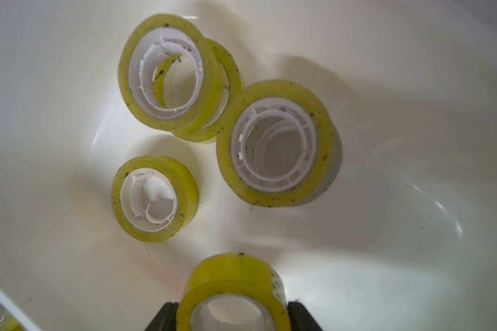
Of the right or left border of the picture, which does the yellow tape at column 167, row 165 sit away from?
Right

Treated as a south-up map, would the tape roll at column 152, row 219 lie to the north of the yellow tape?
Yes

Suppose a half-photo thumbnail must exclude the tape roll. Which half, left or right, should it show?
Right

